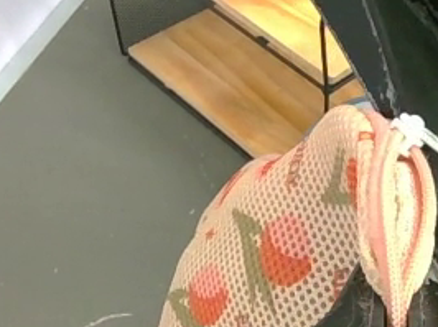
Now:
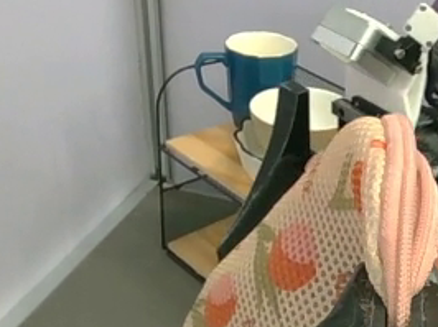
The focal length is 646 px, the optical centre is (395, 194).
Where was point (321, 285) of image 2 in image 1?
moved
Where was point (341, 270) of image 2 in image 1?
moved
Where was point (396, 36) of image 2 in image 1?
out of view
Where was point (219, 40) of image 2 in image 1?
out of view
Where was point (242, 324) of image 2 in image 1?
moved
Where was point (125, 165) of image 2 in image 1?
out of view
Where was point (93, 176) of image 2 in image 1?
out of view
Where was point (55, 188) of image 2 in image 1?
out of view
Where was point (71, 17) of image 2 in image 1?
out of view
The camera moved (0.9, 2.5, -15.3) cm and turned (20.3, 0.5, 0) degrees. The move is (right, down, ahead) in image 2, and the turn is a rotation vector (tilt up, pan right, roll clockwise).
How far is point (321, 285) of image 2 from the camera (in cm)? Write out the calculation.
In image 1: it moved, so can't triangulate
Depth by eye ≈ 16.5 cm
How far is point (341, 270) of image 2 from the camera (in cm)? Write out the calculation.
In image 1: it moved, so can't triangulate
Depth by eye ≈ 15.9 cm
